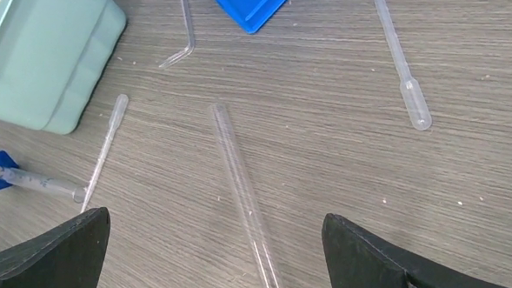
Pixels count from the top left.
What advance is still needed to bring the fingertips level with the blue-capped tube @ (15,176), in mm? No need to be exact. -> 216
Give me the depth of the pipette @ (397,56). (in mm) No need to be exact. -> 274
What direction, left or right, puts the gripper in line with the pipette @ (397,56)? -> right
